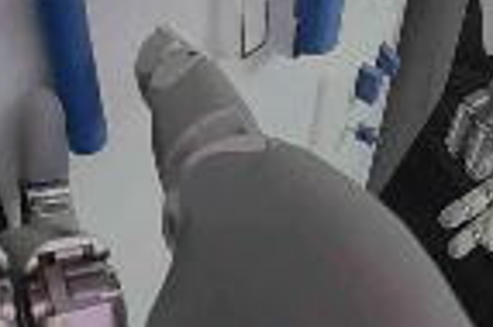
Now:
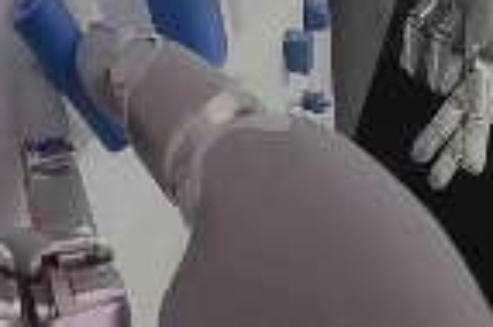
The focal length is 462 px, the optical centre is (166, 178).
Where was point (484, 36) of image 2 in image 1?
out of view
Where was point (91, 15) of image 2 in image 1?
out of view
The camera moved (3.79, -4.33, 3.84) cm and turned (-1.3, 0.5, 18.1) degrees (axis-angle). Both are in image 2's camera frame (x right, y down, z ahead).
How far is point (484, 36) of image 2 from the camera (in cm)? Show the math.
Same point in image 1: out of view, so can't triangulate
Depth ~ 31.3 cm
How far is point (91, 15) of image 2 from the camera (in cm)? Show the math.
Same point in image 1: out of view, so can't triangulate
Depth ~ 15.0 cm
